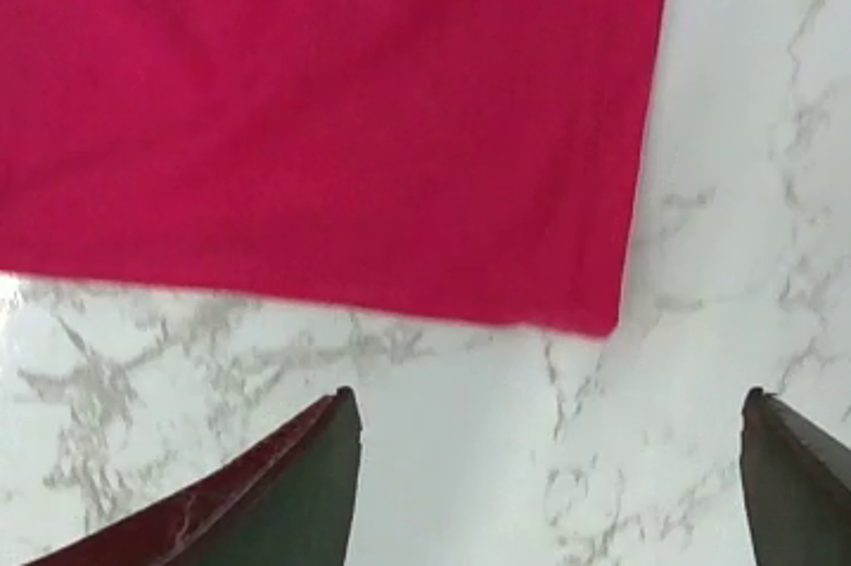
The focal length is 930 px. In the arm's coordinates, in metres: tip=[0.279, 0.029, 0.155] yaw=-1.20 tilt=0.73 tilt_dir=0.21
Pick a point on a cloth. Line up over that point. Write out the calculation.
Cloth: at (261, 5)
Going straight down, the gripper lands at: (487, 290)
Gap right in the image ≈ -0.064 m
Gap up in the image ≈ 0.085 m
Image right, in the arm's axes = (cos(yaw), sin(yaw)) = (cos(-1.20), sin(-1.20)) = (0.362, -0.932)
Image up, in the arm's axes = (-sin(yaw), cos(yaw)) = (0.932, 0.362)
Move = gap right × image right + gap up × image up = -0.064 × (0.362, -0.932) + 0.085 × (0.932, 0.362) = (0.056, 0.090) m
Goal = tip + move = (0.279, 0.029) + (0.056, 0.090) = (0.335, 0.119) m
Distance to move = √(0.056² + 0.090²) = 0.106 m
Lined up before moving (within 0.02 m)? 0.106 ≥ 0.02, so no
